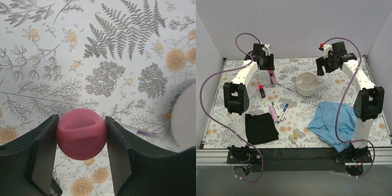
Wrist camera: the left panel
**Question:** Let me know whether the stubby pink plastic highlighter at 81,134 exceeds 2.5 cm in width. Answer yes or no.
**Answer:** Yes

